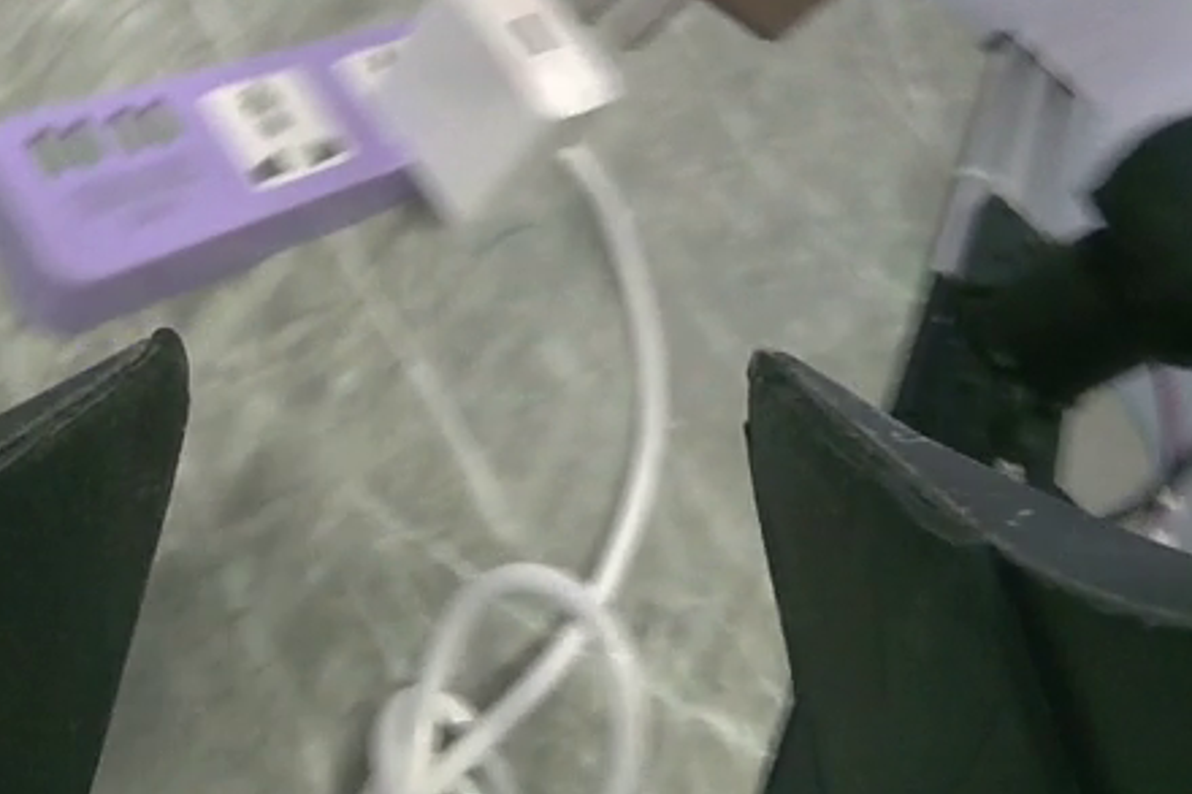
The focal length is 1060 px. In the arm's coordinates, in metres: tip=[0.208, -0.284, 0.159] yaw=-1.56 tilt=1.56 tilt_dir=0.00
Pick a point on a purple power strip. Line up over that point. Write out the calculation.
Purple power strip: pixel (120, 201)
Spot straight below the gripper: (187, 653)
Offset right in the image ≈ -0.046 m
Offset up in the image ≈ 0.095 m
Image right, in the arm's axes = (cos(yaw), sin(yaw)) = (cos(-1.56), sin(-1.56)) = (0.011, -1.000)
Image up, in the arm's axes = (-sin(yaw), cos(yaw)) = (1.000, 0.011)
Move = offset right × image right + offset up × image up = -0.046 × (0.011, -1.000) + 0.095 × (1.000, 0.011) = (0.094, 0.047) m
Goal = tip + move = (0.208, -0.284) + (0.094, 0.047) = (0.302, -0.237) m
Length of the move = √(0.094² + 0.047²) = 0.105 m
Lined up before moving (within 0.02 m)? 0.105 ≥ 0.02, so no
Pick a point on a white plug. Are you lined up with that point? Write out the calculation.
White plug: pixel (494, 85)
Spot straight below the gripper: (187, 653)
Offset right in the image ≈ 0.035 m
Offset up in the image ≈ 0.136 m
Image right, in the arm's axes = (cos(yaw), sin(yaw)) = (cos(-1.56), sin(-1.56)) = (0.011, -1.000)
Image up, in the arm's axes = (-sin(yaw), cos(yaw)) = (1.000, 0.011)
Move = offset right × image right + offset up × image up = 0.035 × (0.011, -1.000) + 0.136 × (1.000, 0.011) = (0.136, -0.034) m
Goal = tip + move = (0.208, -0.284) + (0.136, -0.034) = (0.344, -0.318) m
Length of the move = √(0.136² + (-0.034)²) = 0.140 m
Lined up (within 0.02 m)? 0.140 ≥ 0.02, so no
